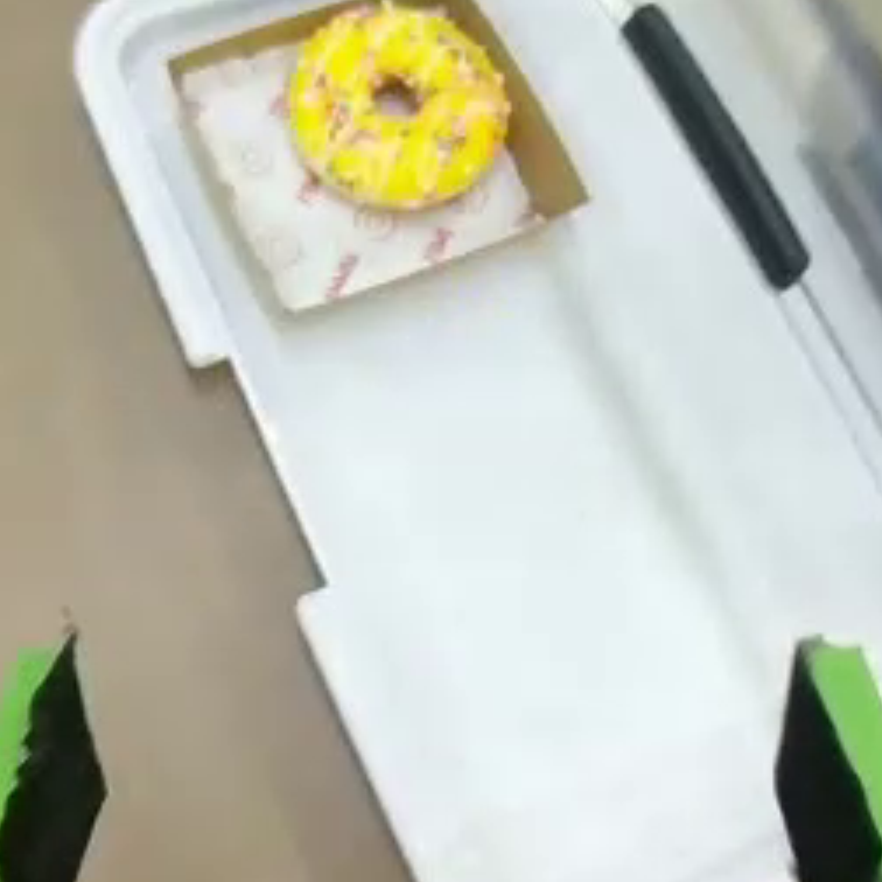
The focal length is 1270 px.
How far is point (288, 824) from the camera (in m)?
0.444
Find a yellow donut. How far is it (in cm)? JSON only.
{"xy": [397, 106], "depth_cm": 54.5}
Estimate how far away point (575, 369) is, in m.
0.526
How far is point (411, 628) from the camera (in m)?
0.467
